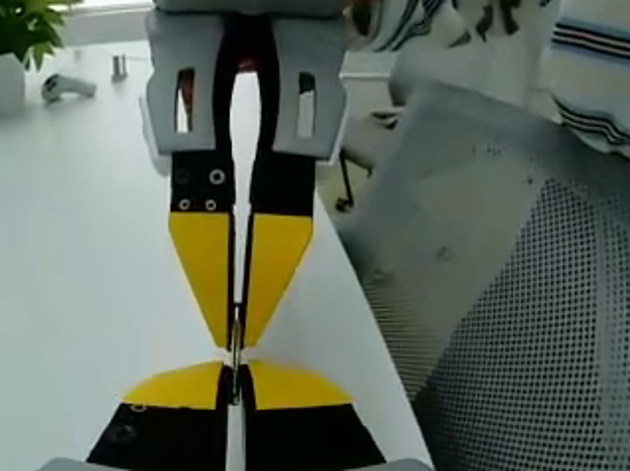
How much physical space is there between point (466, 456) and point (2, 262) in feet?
1.248

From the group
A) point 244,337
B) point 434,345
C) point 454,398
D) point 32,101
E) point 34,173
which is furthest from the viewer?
point 32,101

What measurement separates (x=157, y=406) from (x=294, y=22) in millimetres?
142

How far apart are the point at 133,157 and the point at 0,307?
301mm

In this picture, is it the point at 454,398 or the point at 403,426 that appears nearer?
the point at 403,426

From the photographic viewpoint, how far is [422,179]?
321mm

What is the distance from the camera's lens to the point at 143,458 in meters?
0.064

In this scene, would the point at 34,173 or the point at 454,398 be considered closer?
the point at 454,398

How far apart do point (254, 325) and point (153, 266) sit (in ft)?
0.691

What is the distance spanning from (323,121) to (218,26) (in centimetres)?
5.6

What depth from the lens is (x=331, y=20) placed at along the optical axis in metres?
0.153

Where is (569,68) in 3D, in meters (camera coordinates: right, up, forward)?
(0.136, 0.077, 0.175)

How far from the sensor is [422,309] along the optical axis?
0.999 ft

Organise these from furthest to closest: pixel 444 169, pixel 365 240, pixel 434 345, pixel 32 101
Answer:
1. pixel 32 101
2. pixel 365 240
3. pixel 444 169
4. pixel 434 345

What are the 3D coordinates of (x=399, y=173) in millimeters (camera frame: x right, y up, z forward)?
(70, 49, 338)

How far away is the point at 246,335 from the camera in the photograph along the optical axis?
138 millimetres

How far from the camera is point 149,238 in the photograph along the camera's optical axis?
1.149 feet

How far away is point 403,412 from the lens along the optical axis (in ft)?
0.744

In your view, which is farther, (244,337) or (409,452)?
(409,452)

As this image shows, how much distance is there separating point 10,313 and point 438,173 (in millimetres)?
337

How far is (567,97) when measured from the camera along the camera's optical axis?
0.605 feet

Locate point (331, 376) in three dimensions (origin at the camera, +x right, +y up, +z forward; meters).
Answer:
(0.013, -0.086, 0.247)

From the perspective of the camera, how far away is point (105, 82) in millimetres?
883
